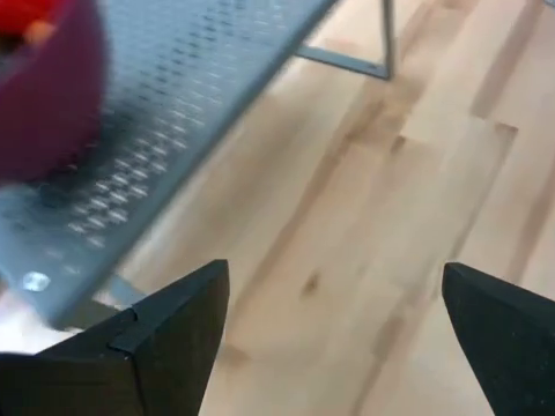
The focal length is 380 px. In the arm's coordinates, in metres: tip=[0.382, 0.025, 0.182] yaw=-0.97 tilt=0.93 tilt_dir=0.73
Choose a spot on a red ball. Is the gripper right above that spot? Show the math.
Red ball: pixel (2, 23)
Going straight down, the gripper lands at: (359, 373)
Error right in the image ≈ -0.147 m
Error up in the image ≈ 0.123 m
Image right, in the arm's axes = (cos(yaw), sin(yaw)) = (cos(-0.97), sin(-0.97)) = (0.565, -0.825)
Image up, in the arm's axes = (-sin(yaw), cos(yaw)) = (0.825, 0.565)
Move = error right × image right + error up × image up = -0.147 × (0.565, -0.825) + 0.123 × (0.825, 0.565) = (0.018, 0.191) m
Target = tip + move = (0.382, 0.025) + (0.018, 0.191) = (0.400, 0.216) m
Length of the move = √(0.018² + 0.191²) = 0.192 m
Lined up (within 0.02 m)? 0.192 ≥ 0.02, so no
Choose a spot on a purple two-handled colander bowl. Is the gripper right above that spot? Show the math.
Purple two-handled colander bowl: pixel (17, 126)
Going straight down, the gripper lands at: (359, 373)
Error right in the image ≈ -0.123 m
Error up in the image ≈ 0.065 m
Image right, in the arm's axes = (cos(yaw), sin(yaw)) = (cos(-0.97), sin(-0.97)) = (0.565, -0.825)
Image up, in the arm's axes = (-sin(yaw), cos(yaw)) = (0.825, 0.565)
Move = error right × image right + error up × image up = -0.123 × (0.565, -0.825) + 0.065 × (0.825, 0.565) = (-0.016, 0.138) m
Target = tip + move = (0.382, 0.025) + (-0.016, 0.138) = (0.366, 0.163) m
Length of the move = √((-0.016)² + 0.138²) = 0.139 m
Lined up (within 0.02 m)? 0.139 ≥ 0.02, so no
